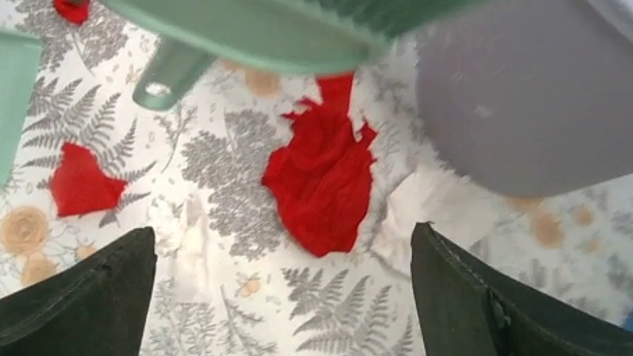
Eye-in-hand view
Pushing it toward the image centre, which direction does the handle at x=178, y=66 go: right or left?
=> right
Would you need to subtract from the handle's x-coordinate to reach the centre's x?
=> no
